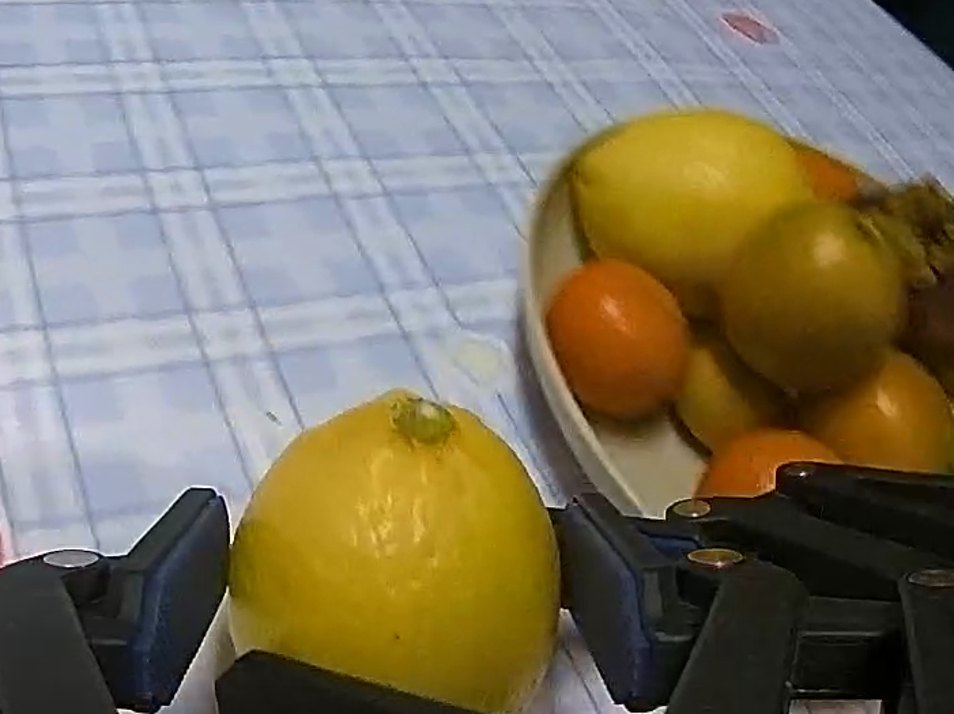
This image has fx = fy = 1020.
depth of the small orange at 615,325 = 223 mm
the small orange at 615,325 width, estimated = 31 mm
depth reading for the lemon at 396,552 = 130 mm
